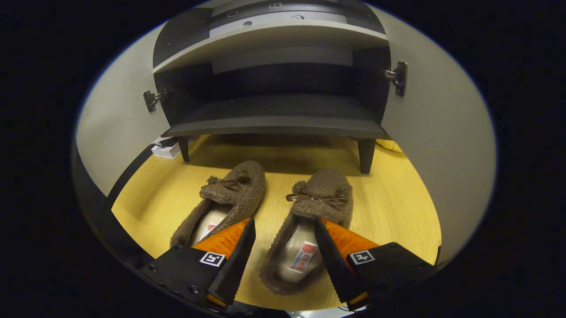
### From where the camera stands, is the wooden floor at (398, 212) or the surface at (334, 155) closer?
wooden floor at (398, 212)

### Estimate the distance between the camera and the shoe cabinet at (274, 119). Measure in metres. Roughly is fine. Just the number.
0.22

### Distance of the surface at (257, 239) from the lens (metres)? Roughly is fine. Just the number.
0.18

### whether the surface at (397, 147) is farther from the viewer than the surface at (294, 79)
nope

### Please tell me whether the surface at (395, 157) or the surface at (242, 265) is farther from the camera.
surface at (395, 157)

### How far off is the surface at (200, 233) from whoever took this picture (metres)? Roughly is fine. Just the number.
0.16

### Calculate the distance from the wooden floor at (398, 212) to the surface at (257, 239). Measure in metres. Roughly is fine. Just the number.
0.25

